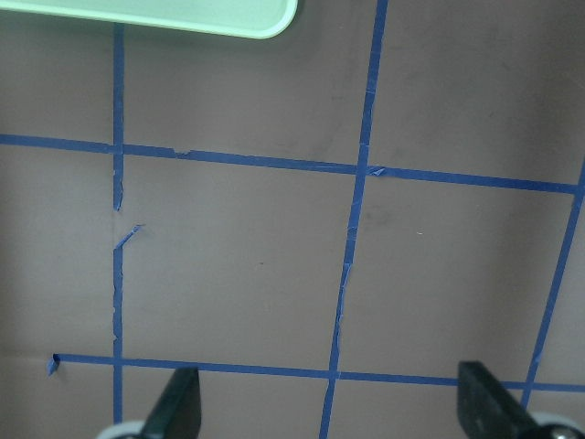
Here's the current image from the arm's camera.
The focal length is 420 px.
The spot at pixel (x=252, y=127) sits 16.3 in from the camera.
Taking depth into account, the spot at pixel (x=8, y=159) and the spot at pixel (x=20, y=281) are 5.0 in apart.
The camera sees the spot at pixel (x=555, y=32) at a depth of 15.8 in.
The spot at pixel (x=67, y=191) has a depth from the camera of 16.6 in.
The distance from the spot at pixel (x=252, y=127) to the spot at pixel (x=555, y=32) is 11.9 in.
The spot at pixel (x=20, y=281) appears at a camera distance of 17.4 in.
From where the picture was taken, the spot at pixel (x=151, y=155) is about 16.4 in away.
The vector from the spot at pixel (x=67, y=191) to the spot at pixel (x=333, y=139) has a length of 10.6 in.
